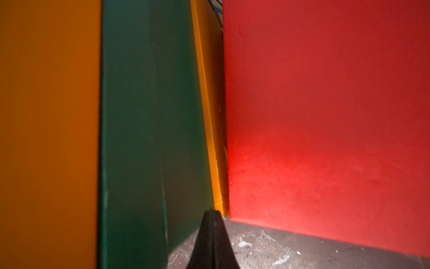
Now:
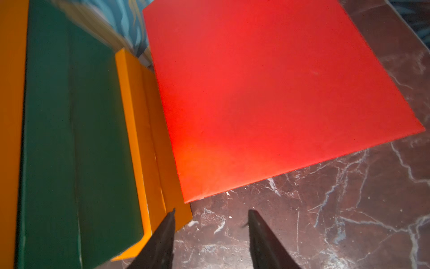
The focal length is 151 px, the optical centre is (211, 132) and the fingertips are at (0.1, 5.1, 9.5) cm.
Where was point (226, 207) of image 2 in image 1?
[293, 239]
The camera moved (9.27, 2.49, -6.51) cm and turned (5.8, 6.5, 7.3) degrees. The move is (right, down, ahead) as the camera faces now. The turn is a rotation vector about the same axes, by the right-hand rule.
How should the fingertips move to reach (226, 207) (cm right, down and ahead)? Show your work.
In image 1: (293, 239)
Lens distortion: small
With the camera's turn undone = (293, 239) rotated by (-5.8, -6.5, -7.3) degrees = (291, 245)
Parallax in x = 291 − 226 = 65 px
Pixels from centre = 291 − 211 = 80 px
Depth = (focal length × move right − pixels from centre × move ahead) / parallax = (151 × 9.27 − 80 × (-6.51)) / 65 = (1399.77 − (-520.8)) / 65 = 1920.57 / 65 = 29.5 cm
Right of the camera ≈ 2.9 cm
Down from the camera ≈ 13.7 cm
From the fingertips = (right, down, depth) − fingertips = (2.9, 13.7, 29.5) − (0.1, 5.1, 9.5) = (2.8, 8.6, 20.0) cm
Between the fingers? no
